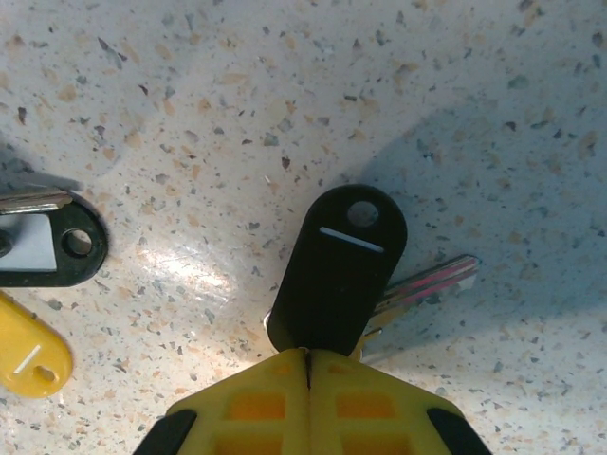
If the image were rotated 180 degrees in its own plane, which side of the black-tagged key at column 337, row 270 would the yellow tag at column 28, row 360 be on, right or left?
right
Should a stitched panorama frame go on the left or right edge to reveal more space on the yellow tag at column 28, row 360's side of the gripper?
left
